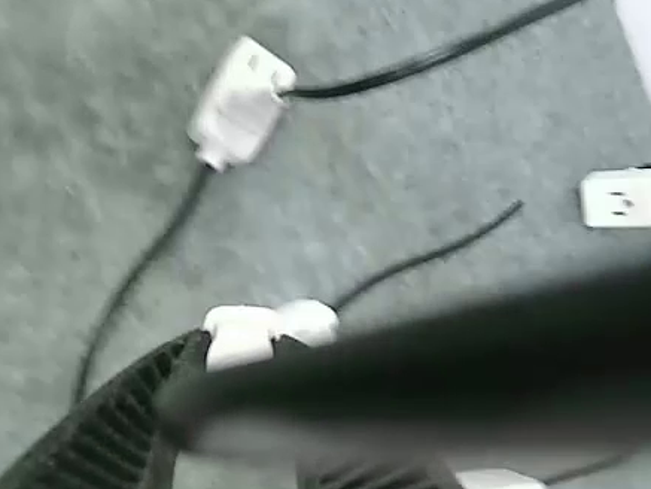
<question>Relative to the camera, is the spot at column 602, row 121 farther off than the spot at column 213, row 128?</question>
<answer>Yes</answer>
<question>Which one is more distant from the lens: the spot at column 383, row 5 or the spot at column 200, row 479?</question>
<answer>In terms of distance to the camera, between the spot at column 383, row 5 and the spot at column 200, row 479 the larger belongs to the spot at column 383, row 5.</answer>
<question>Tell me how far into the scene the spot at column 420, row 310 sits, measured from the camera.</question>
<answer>Along the camera's viewing axis, the spot at column 420, row 310 is 0.351 m out.</answer>
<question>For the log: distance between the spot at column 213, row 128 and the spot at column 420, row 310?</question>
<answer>A string stretched from the spot at column 213, row 128 to the spot at column 420, row 310 would measure 0.145 m.</answer>
